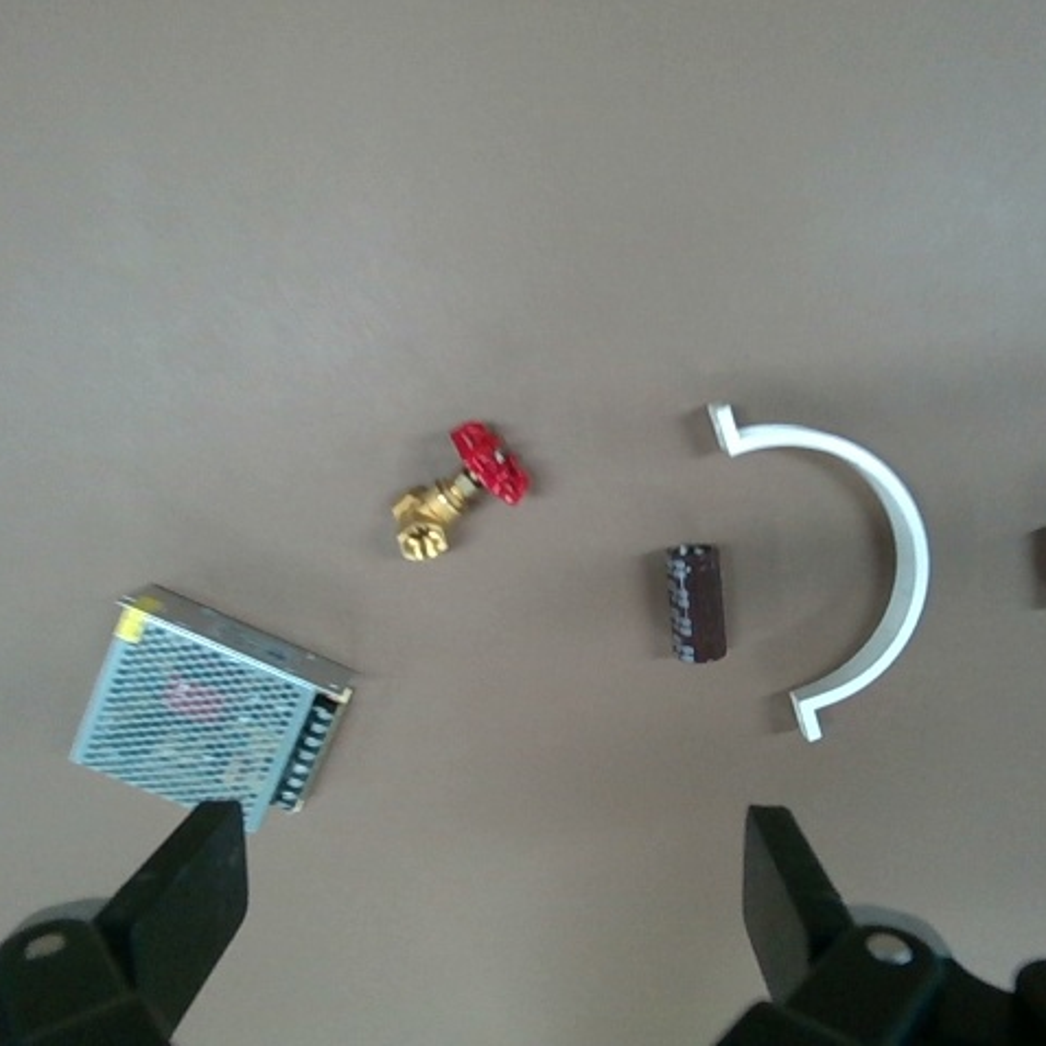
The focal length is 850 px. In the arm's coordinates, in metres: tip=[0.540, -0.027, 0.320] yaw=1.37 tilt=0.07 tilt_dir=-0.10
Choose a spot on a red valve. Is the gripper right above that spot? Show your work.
Red valve: at (489, 460)
Going straight down, the gripper lands at: (525, 549)
Error right in the image ≈ -0.016 m
Error up in the image ≈ 0.054 m
Image right, in the arm's axes = (cos(yaw), sin(yaw)) = (cos(1.37), sin(1.37)) = (0.199, 0.980)
Image up, in the arm's axes = (-sin(yaw), cos(yaw)) = (-0.980, 0.199)
Move = error right × image right + error up × image up = -0.016 × (0.199, 0.980) + 0.054 × (-0.980, 0.199) = (-0.056, -0.005) m
Goal = tip + move = (0.540, -0.027) + (-0.056, -0.005) = (0.484, -0.032) m
Distance to move = √((-0.056)² + (-0.005)²) = 0.056 m
Lined up (within 0.02 m)? 0.056 ≥ 0.02, so no
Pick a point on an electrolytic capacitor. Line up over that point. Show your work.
Electrolytic capacitor: at (694, 563)
Going straight down, the gripper lands at: (525, 549)
Error right in the image ≈ 0.092 m
Error up in the image ≈ -0.005 m
Image right, in the arm's axes = (cos(yaw), sin(yaw)) = (cos(1.37), sin(1.37)) = (0.199, 0.980)
Image up, in the arm's axes = (-sin(yaw), cos(yaw)) = (-0.980, 0.199)
Move = error right × image right + error up × image up = 0.092 × (0.199, 0.980) + (-0.005) × (-0.980, 0.199) = (0.023, 0.089) m
Goal = tip + move = (0.540, -0.027) + (0.023, 0.089) = (0.563, 0.062) m
Distance to move = √(0.023² + 0.089²) = 0.092 m
Already lined up (within 0.02 m)? 0.092 ≥ 0.02, so no
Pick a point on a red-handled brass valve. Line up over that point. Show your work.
Red-handled brass valve: at (425, 510)
Going straight down, the gripper lands at: (525, 549)
Error right in the image ≈ -0.051 m
Error up in the image ≈ 0.026 m
Image right, in the arm's axes = (cos(yaw), sin(yaw)) = (cos(1.37), sin(1.37)) = (0.199, 0.980)
Image up, in the arm's axes = (-sin(yaw), cos(yaw)) = (-0.980, 0.199)
Move = error right × image right + error up × image up = -0.051 × (0.199, 0.980) + 0.026 × (-0.980, 0.199) = (-0.036, -0.045) m
Goal = tip + move = (0.540, -0.027) + (-0.036, -0.045) = (0.504, -0.072) m
Distance to move = √((-0.036)² + (-0.045)²) = 0.058 m
Already lined up (within 0.02 m)? 0.058 ≥ 0.02, so no
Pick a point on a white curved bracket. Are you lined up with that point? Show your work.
White curved bracket: at (893, 631)
Going straight down, the gripper lands at: (525, 549)
Error right in the image ≈ 0.207 m
Error up in the image ≈ -0.048 m
Image right, in the arm's axes = (cos(yaw), sin(yaw)) = (cos(1.37), sin(1.37)) = (0.199, 0.980)
Image up, in the arm's axes = (-sin(yaw), cos(yaw)) = (-0.980, 0.199)
Move = error right × image right + error up × image up = 0.207 × (0.199, 0.980) + (-0.048) × (-0.980, 0.199) = (0.088, 0.193) m
Goal = tip + move = (0.540, -0.027) + (0.088, 0.193) = (0.628, 0.166) m
Distance to move = √(0.088² + 0.193²) = 0.212 m
Lined up (within 0.02 m)? 0.212 ≥ 0.02, so no
